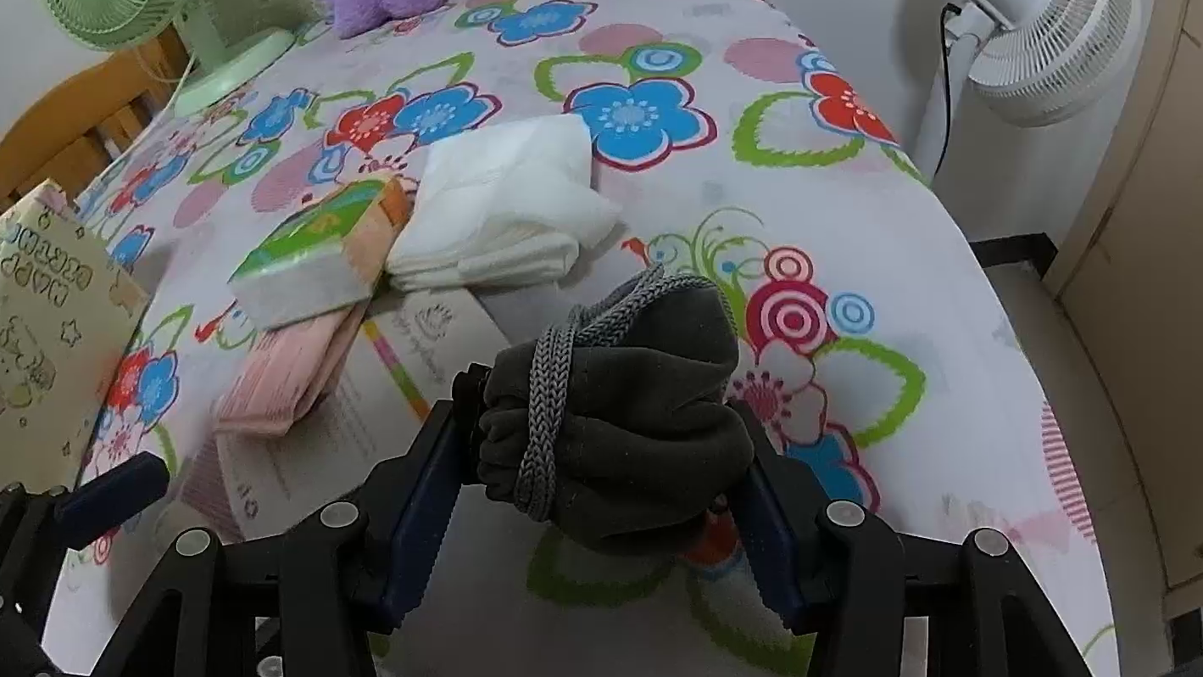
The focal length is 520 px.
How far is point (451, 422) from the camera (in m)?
0.105
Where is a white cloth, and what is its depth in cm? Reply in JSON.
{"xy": [508, 205], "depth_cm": 16.6}
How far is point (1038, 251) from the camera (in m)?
0.936
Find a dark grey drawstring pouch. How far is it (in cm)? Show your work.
Location: (611, 434)
Edge pixels: (481, 436), (723, 401)
Apparent span = sqrt((723 - 481)^2 + (436 - 401)^2) = 245 px
Physical span: about 4.8 cm
Depth = focal length * physical span / apparent span = 520 * 4.8 / 245 = 10.2 cm
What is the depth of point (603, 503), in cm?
9.2
